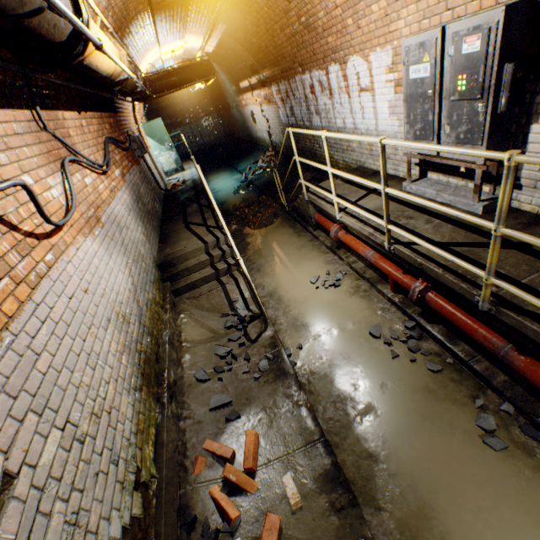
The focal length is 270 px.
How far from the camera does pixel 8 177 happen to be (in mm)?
2025

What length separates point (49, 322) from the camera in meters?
1.89

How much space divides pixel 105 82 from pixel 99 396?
3541 mm

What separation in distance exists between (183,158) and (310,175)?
32.7ft

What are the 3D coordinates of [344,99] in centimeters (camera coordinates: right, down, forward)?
(146, -332, 527)

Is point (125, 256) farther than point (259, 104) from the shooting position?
No

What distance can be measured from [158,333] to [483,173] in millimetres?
4656

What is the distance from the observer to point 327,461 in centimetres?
248

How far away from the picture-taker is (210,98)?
1652 centimetres

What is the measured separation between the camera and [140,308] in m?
3.47

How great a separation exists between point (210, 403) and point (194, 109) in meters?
18.1

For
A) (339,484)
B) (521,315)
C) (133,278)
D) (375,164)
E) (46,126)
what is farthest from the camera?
(375,164)

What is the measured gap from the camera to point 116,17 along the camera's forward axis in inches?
180

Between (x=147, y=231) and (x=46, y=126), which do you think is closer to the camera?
(x=46, y=126)

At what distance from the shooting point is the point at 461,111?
2.93 metres

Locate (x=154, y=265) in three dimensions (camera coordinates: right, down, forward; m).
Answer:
(-2.06, -0.08, 4.84)

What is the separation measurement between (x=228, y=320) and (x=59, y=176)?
277 cm

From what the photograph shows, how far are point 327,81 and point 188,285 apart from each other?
4925 mm

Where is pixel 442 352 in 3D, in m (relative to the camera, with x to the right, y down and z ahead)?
(1.98, 0.94, 3.09)

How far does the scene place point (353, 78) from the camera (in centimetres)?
476

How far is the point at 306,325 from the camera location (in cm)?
403

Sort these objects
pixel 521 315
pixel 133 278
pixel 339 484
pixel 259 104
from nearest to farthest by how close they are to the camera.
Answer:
pixel 521 315, pixel 339 484, pixel 133 278, pixel 259 104

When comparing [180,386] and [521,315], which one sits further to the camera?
[180,386]
